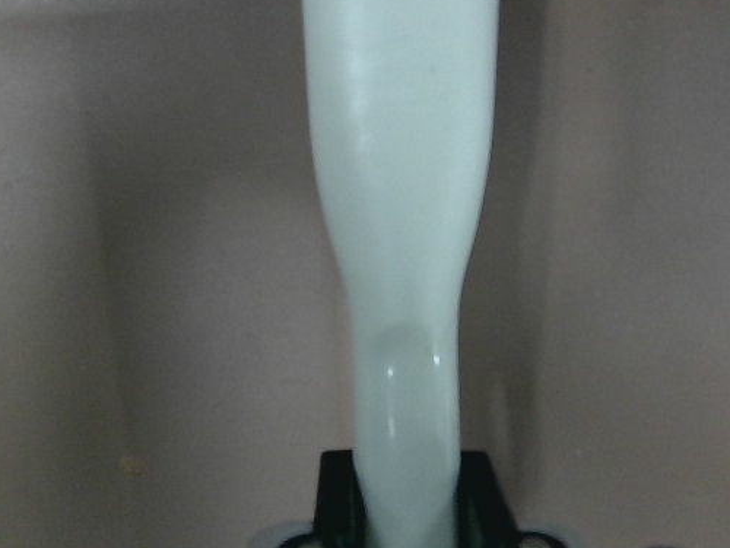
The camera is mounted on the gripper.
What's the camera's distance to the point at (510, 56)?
The estimated depth of the point at (510, 56) from the camera is 19.9 cm.
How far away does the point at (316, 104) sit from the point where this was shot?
Measured from the camera, the point at (316, 104) is 14.6 cm away.
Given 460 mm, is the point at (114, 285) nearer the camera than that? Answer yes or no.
yes
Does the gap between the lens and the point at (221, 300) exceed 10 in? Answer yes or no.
no
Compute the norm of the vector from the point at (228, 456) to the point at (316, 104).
The segment joining the point at (228, 456) and the point at (316, 104) has a length of 13.5 cm.
